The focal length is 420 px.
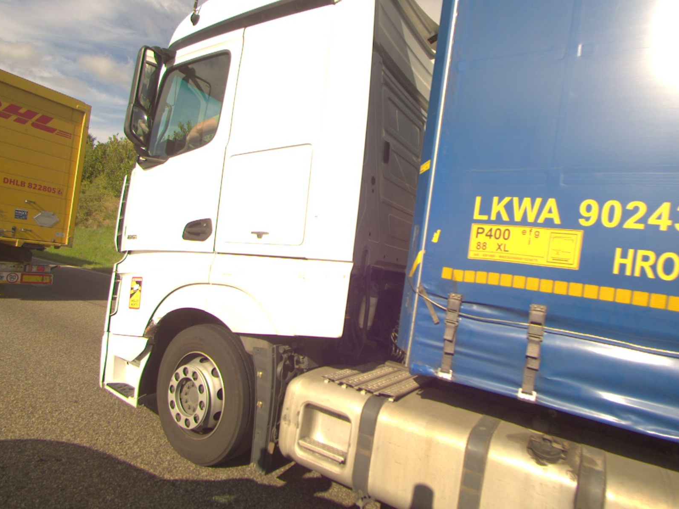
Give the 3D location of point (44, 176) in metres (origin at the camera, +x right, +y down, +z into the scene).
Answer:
(-5.70, -1.45, 8.27)

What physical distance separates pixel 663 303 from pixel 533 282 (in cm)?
45

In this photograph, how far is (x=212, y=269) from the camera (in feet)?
9.71

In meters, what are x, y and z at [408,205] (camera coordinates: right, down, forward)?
(0.60, -0.40, 3.55)

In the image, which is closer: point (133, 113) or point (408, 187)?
point (133, 113)

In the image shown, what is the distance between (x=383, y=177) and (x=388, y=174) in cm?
16

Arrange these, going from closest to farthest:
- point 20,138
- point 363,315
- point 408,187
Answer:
point 363,315
point 408,187
point 20,138

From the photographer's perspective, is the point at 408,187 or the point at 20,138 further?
the point at 20,138

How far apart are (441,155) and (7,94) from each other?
883cm

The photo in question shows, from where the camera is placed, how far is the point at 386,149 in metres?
3.09

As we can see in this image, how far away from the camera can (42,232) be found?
8330 mm

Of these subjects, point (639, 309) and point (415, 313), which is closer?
point (639, 309)

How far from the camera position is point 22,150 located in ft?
26.0

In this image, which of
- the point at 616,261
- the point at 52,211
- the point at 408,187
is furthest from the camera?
the point at 52,211

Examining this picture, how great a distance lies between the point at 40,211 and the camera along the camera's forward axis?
27.0ft

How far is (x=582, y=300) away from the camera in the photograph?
66.2 inches

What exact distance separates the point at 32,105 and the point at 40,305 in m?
3.62

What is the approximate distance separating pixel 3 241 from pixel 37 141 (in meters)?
1.90

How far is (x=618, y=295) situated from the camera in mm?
1662

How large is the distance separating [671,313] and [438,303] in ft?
2.91

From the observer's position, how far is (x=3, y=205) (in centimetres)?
776

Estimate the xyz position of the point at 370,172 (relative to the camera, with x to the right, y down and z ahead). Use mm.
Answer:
(216, -526, 2822)

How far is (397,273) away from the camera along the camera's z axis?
11.6 feet
